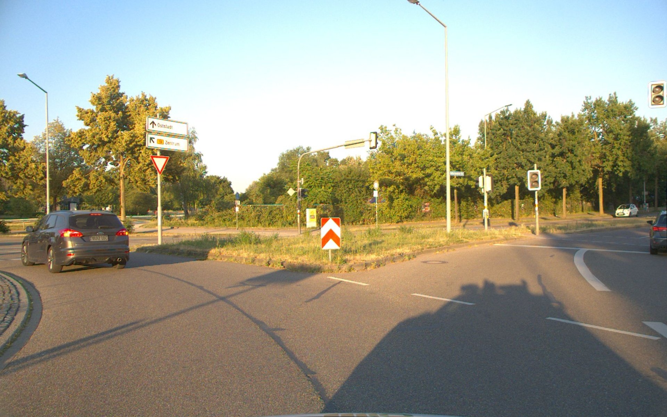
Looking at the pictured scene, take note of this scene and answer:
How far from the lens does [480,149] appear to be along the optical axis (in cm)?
4937

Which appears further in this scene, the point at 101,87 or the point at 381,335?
the point at 101,87

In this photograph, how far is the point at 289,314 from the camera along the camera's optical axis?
8.12 m

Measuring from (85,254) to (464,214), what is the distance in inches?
1904

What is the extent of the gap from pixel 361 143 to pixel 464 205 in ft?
83.2

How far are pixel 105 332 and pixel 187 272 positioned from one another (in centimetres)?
676

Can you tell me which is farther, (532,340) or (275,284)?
(275,284)

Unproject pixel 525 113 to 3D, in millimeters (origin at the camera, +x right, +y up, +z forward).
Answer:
(17815, 8388, 53659)

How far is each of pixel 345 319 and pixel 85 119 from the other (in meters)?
35.4

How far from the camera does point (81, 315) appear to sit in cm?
814

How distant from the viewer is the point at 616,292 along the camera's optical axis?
1010 cm

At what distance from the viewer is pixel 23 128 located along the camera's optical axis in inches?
1666

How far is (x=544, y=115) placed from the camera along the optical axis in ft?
175

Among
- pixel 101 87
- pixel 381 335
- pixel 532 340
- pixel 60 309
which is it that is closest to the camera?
pixel 532 340

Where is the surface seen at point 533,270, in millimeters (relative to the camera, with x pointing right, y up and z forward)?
(4666, -1500, 13476)

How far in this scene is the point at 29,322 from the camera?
7462 mm

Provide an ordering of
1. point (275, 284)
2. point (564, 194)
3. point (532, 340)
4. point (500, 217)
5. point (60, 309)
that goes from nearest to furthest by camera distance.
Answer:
point (532, 340)
point (60, 309)
point (275, 284)
point (500, 217)
point (564, 194)

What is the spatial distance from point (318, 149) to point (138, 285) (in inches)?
1066

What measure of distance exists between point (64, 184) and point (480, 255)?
40066 millimetres

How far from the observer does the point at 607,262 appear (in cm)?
1531

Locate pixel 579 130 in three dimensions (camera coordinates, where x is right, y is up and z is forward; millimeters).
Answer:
(26351, 7766, 61513)

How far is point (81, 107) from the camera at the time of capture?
126 ft

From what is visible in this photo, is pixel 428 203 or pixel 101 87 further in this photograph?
pixel 428 203
